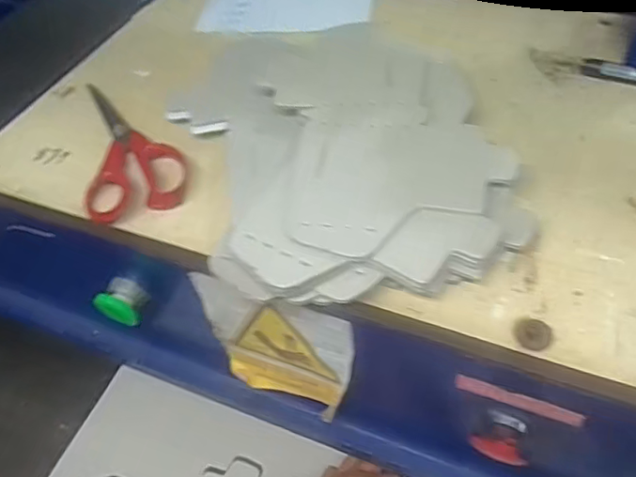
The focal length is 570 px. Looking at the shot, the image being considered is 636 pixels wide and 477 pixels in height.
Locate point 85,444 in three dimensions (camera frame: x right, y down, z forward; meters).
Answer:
(-0.277, 0.246, 0.698)

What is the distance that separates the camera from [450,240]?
14.77 inches

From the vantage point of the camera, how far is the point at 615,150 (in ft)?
1.484

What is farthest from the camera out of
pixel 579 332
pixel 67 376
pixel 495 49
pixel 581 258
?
pixel 67 376

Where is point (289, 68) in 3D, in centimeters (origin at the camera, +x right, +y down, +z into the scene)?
(-2.6, -15.7, 52.9)

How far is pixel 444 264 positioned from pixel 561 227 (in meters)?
0.104

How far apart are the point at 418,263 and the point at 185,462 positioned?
571mm

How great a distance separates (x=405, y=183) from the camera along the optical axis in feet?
1.346

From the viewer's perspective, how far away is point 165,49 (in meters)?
0.616

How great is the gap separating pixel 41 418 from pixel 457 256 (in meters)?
0.567

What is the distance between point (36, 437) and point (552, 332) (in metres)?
0.601

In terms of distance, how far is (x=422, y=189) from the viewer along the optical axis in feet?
1.330

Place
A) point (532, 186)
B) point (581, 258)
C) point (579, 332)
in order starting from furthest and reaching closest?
point (532, 186) → point (581, 258) → point (579, 332)

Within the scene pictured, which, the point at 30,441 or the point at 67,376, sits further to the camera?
the point at 67,376

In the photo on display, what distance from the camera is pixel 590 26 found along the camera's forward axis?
22.22 inches

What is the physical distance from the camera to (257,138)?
47.6 centimetres

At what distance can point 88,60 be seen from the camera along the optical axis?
615mm

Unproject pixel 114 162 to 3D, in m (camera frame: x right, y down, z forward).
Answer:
(-0.172, -0.064, 0.492)

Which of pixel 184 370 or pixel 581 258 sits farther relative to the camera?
pixel 184 370

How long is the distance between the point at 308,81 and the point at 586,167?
243 millimetres

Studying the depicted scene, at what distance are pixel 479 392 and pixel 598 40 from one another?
0.387 metres

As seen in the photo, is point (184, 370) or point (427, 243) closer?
point (427, 243)

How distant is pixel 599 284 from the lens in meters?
0.375
